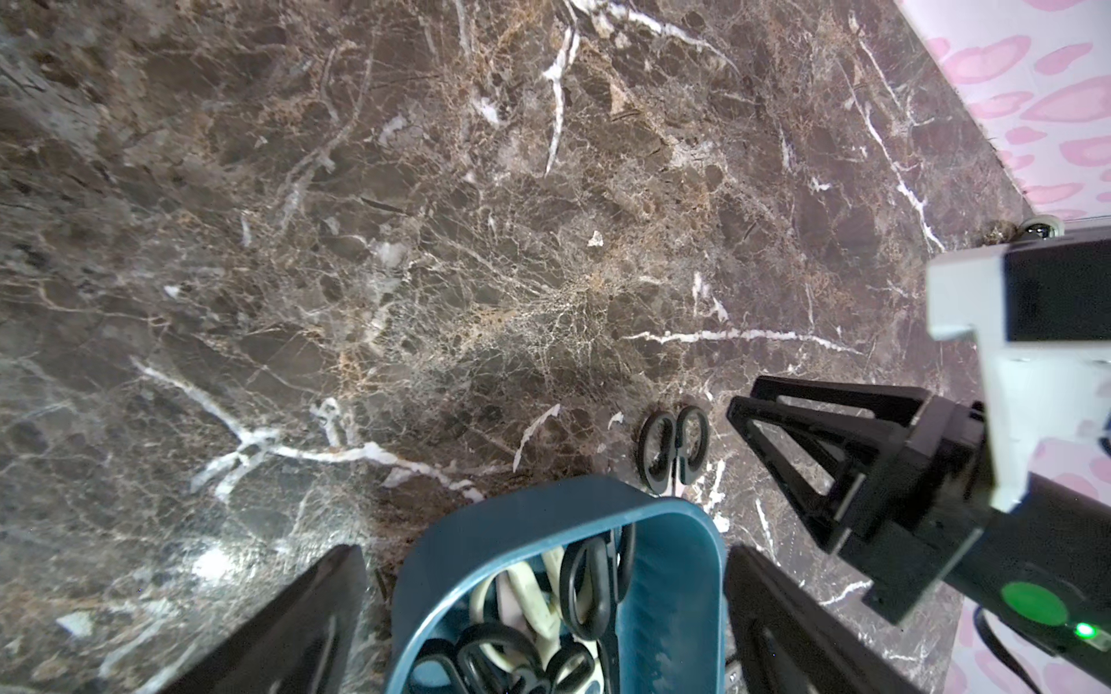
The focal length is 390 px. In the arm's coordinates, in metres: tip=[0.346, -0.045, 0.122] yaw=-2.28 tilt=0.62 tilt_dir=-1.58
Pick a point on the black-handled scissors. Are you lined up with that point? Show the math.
Black-handled scissors: at (669, 468)
Spot straight below the gripper: (436, 439)
Error right in the picture ≈ 0.147 m
Error up in the picture ≈ -0.038 m
Picture right, in the arm's axes = (cos(yaw), sin(yaw)) = (cos(-2.28), sin(-2.28)) = (-0.651, -0.759)
Picture up, in the arm's axes = (-sin(yaw), cos(yaw)) = (0.759, -0.651)
Move = error right · picture right + error up · picture up = 0.147 · (-0.651, -0.759) + (-0.038) · (0.759, -0.651) = (-0.125, -0.087) m
Goal = tip + move = (0.346, -0.045) + (-0.125, -0.087) = (0.221, -0.132) m
Distance to move = √((-0.125)² + (-0.087)²) = 0.152 m
Lined up (within 0.02 m)? 0.152 ≥ 0.02, so no
